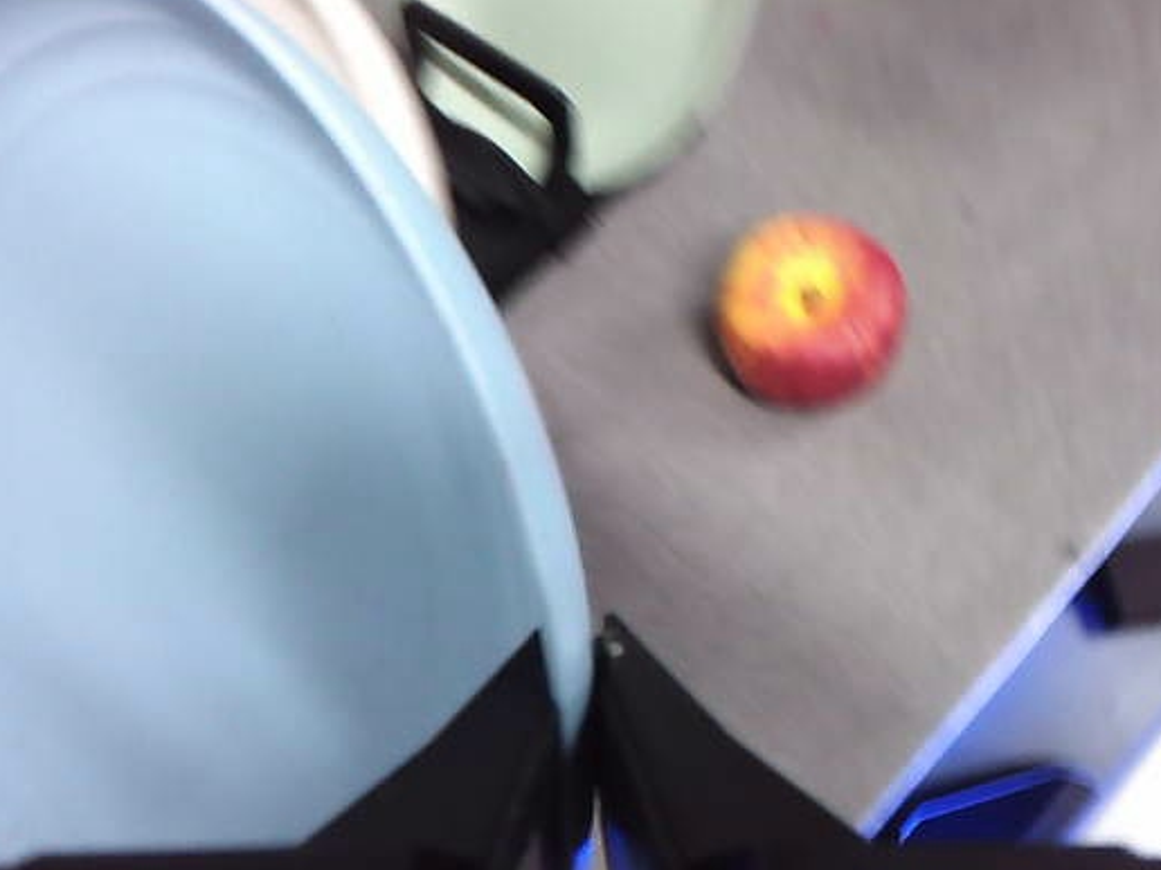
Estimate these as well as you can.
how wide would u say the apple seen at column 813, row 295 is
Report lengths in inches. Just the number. 2.9
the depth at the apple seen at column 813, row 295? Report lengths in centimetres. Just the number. 40.6
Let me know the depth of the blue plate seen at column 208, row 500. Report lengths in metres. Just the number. 0.176
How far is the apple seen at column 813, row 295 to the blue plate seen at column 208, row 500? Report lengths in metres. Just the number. 0.287
